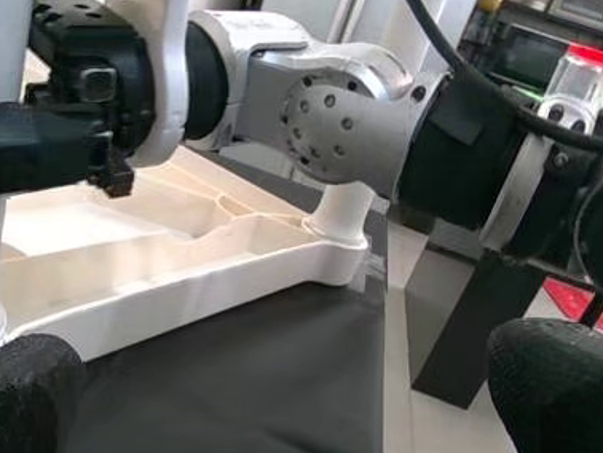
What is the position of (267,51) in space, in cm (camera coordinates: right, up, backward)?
(-1.5, 7.3, -27.8)

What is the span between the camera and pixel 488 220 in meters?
0.258

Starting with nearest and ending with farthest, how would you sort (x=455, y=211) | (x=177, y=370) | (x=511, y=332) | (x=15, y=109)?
(x=511, y=332)
(x=15, y=109)
(x=455, y=211)
(x=177, y=370)

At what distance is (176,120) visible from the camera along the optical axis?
240 mm

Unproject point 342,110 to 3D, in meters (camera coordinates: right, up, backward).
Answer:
(0.015, 0.046, -0.267)

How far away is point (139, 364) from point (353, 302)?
219 mm

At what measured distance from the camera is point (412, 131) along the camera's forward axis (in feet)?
0.845

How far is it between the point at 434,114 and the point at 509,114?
26mm

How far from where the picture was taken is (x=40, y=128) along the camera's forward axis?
20.5cm

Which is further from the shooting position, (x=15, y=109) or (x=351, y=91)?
(x=351, y=91)

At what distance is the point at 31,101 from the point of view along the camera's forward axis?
0.224 metres

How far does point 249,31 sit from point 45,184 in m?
0.111

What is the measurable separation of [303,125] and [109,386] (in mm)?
160

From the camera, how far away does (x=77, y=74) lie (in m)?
0.218

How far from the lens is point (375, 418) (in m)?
0.373

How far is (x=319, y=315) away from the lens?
477 millimetres

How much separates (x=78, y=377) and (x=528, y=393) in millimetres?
66

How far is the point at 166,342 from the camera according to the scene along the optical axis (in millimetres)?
373

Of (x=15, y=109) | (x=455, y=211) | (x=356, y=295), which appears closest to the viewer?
(x=15, y=109)

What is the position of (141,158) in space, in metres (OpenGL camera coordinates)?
(-0.062, 0.026, -0.248)

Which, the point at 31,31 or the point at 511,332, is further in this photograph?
the point at 31,31

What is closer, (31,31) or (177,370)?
(31,31)

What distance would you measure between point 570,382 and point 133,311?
0.292 metres
